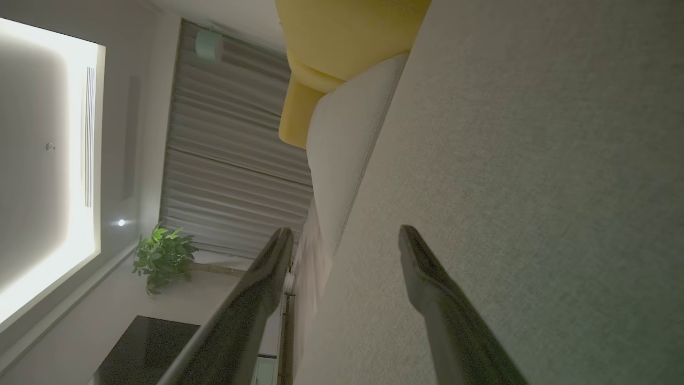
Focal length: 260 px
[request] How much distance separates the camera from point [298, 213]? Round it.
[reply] Close to 162 in.
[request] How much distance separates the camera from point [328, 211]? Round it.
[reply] Close to 29 in.
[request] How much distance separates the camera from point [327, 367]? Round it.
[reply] Close to 14 in.
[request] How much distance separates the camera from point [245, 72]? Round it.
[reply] Close to 132 in.
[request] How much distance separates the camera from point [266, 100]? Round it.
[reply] Close to 138 in.
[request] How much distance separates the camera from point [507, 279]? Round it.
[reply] Close to 6 in.
